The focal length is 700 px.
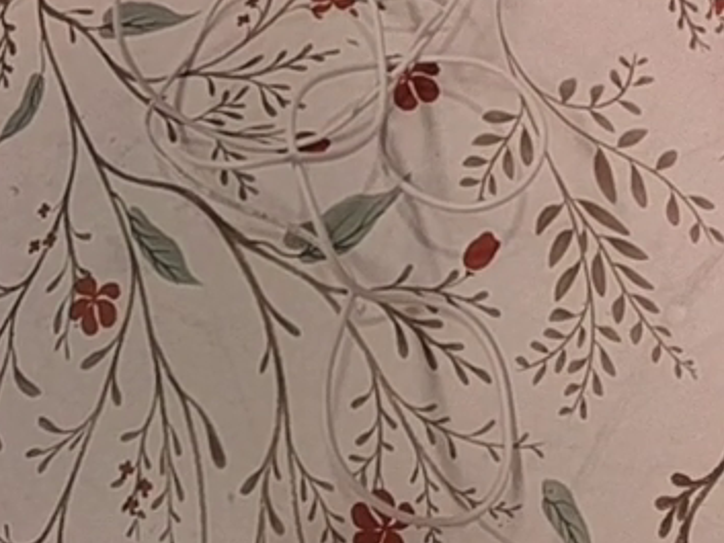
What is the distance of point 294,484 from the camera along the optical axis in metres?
0.14

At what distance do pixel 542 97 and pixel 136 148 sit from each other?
4.11 inches

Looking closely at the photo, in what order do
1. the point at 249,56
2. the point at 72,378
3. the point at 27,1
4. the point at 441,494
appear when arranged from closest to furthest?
the point at 441,494
the point at 72,378
the point at 249,56
the point at 27,1

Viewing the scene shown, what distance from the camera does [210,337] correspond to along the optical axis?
0.16 meters

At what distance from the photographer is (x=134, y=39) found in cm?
19.0

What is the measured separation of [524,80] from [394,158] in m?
0.04

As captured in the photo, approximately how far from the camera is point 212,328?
0.518ft

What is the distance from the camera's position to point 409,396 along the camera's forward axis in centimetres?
14.6

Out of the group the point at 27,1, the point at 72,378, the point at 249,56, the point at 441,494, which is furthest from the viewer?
the point at 27,1

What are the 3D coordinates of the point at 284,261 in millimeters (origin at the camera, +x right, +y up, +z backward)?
(-18, 2, -160)

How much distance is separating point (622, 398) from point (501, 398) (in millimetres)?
26

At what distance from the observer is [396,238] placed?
15.8 centimetres

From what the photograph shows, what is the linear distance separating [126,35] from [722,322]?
0.575 ft

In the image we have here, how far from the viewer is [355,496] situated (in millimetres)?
141

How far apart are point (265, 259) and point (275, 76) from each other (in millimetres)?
51

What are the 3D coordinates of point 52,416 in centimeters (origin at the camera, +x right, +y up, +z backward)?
(-7.6, -3.5, -15.7)

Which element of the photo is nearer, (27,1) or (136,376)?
(136,376)

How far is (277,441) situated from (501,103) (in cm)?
9.5

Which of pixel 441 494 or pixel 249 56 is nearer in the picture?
pixel 441 494

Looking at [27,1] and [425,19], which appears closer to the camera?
[425,19]

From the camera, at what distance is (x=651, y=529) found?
130 mm

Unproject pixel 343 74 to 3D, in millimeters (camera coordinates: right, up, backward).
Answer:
(-4, 50, -174)

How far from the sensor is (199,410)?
0.15 m
